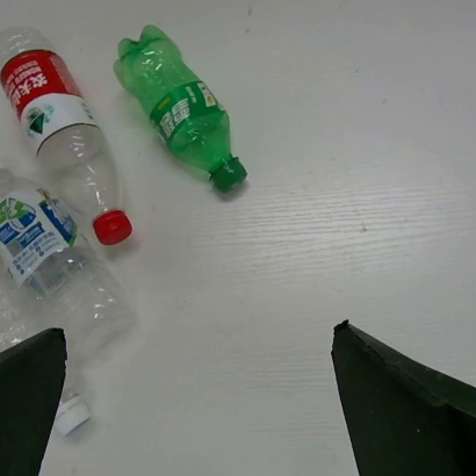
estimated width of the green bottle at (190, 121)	0.055 m.
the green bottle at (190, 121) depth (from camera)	0.386 m.
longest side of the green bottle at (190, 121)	0.158 m.
